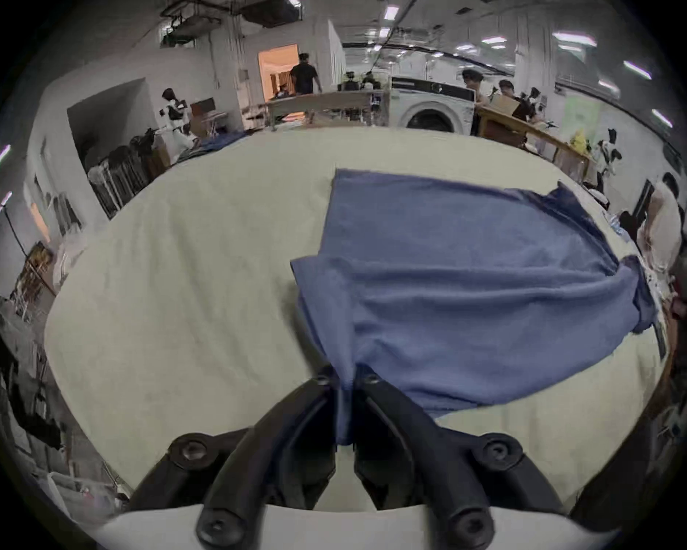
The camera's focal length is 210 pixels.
The surface at x=459, y=205 has a depth from the camera of 277 mm.
Along the camera's viewing axis, the surface at x=329, y=306 is 165 mm out.
From the viewpoint of this photo, the surface at x=433, y=398 is 131 mm away.
